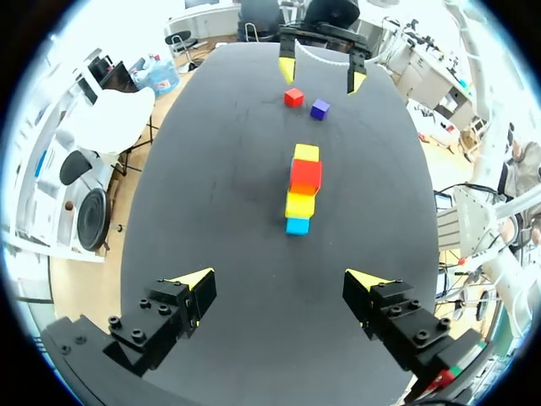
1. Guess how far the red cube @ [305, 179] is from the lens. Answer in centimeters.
18.1
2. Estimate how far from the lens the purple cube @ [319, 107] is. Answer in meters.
0.324
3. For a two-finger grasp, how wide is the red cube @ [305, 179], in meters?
0.033
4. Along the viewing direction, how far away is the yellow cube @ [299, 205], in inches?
8.0
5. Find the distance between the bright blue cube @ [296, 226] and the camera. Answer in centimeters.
25.5
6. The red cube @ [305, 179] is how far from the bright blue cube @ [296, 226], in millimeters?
93
